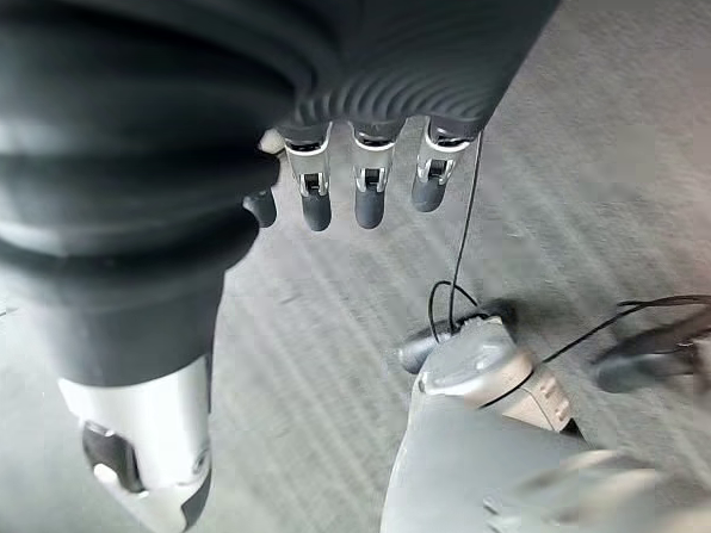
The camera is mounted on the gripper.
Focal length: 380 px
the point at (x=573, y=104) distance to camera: 0.550 m
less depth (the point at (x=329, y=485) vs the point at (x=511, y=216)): the point at (x=511, y=216)
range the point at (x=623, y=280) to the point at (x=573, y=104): 0.259 m
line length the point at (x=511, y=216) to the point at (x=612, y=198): 0.130 m
